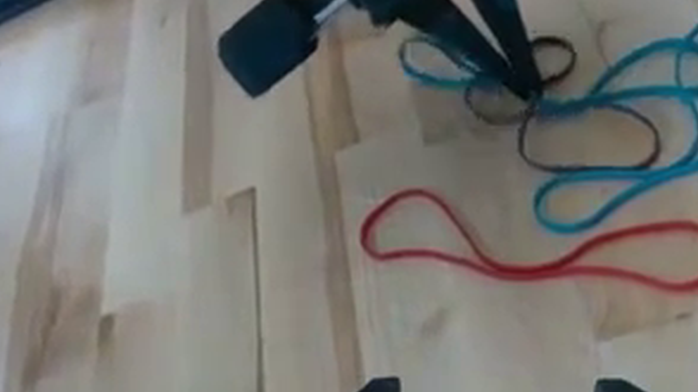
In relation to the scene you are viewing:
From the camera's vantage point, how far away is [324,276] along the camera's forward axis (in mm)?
332

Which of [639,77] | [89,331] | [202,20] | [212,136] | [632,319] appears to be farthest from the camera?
[202,20]

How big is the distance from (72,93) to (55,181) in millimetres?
77

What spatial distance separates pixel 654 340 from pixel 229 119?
0.856 feet

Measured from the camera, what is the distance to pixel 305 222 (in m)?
0.36

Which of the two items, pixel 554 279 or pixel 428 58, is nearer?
pixel 554 279

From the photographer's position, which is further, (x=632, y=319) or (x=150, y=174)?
(x=150, y=174)

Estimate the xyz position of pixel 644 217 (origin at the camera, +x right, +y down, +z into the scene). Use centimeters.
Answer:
(11.1, 0.8, 28.0)

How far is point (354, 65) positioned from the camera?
410 mm

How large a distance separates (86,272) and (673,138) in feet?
0.95

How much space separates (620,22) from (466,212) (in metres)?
0.12

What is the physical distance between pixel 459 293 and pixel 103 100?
0.960 ft

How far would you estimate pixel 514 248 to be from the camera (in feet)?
0.98

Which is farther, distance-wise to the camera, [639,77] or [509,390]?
[639,77]

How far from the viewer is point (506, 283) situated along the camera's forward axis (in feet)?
0.95

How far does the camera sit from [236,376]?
0.32 m

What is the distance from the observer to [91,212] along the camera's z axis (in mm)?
432

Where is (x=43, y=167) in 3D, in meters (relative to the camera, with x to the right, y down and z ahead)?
(-0.179, -0.015, 0.481)

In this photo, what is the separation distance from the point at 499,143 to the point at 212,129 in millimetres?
168

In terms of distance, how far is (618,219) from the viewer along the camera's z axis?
0.931 ft

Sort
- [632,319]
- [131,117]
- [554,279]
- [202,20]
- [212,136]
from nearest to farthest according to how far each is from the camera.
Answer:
[632,319], [554,279], [212,136], [131,117], [202,20]

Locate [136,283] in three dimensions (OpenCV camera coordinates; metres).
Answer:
(-0.102, 0.043, 0.382)

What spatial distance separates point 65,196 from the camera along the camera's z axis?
0.45 m
